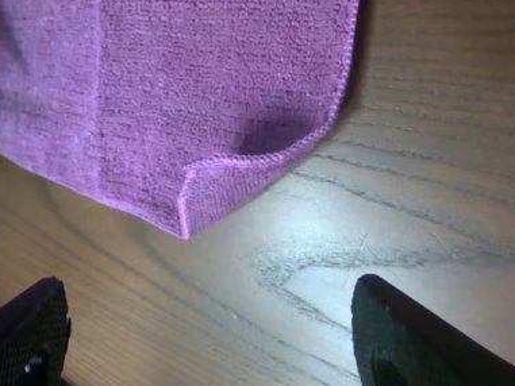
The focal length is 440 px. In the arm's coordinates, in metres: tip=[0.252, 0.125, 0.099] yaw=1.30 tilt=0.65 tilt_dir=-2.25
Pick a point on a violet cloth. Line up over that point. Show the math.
Violet cloth: pixel (164, 16)
Where the gripper would land: (358, 193)
Error right in the picture ≈ -0.105 m
Error up in the picture ≈ 0.078 m
Picture right, in the arm's axes = (cos(yaw), sin(yaw)) = (cos(1.30), sin(1.30)) = (0.267, 0.964)
Picture up, in the arm's axes = (-sin(yaw), cos(yaw)) = (-0.964, 0.267)
Move = error right × picture right + error up × picture up = -0.105 × (0.267, 0.964) + 0.078 × (-0.964, 0.267) = (-0.103, -0.080) m
Goal = tip + move = (0.252, 0.125) + (-0.103, -0.080) = (0.149, 0.045) m
Distance to move = √((-0.103)² + (-0.080)²) = 0.130 m
Lined up to begin with (within 0.02 m)? 0.130 ≥ 0.02, so no
